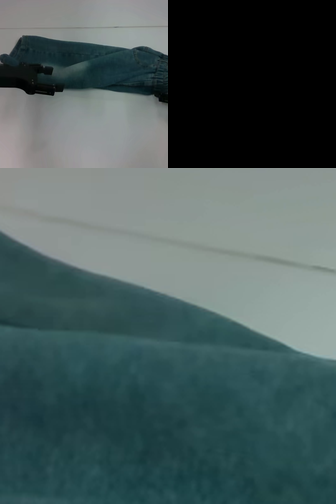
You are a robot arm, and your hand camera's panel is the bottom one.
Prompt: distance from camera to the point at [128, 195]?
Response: 62.3 cm

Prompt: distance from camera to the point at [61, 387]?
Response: 29.4 cm

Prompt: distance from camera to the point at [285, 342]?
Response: 41.4 cm

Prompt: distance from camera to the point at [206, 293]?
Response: 47.2 cm

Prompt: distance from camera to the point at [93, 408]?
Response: 28.8 cm

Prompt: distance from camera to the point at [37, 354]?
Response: 30.3 cm

